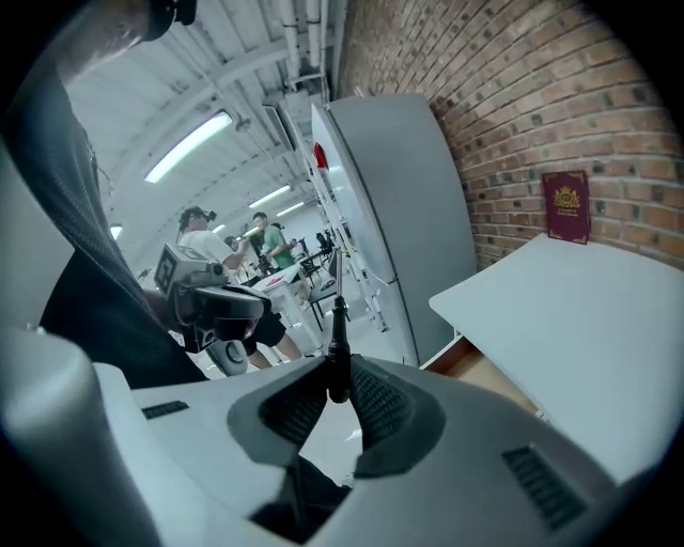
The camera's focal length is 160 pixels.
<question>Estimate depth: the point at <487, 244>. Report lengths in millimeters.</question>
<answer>683 mm</answer>
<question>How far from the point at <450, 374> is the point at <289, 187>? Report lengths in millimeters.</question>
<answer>4367 mm</answer>
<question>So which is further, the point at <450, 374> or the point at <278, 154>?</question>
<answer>the point at <278, 154></answer>
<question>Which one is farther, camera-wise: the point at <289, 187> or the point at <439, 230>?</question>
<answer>the point at <289, 187></answer>
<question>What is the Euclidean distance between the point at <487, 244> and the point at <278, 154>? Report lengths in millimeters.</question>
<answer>3206 mm</answer>
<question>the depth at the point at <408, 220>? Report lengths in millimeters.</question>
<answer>651 mm</answer>
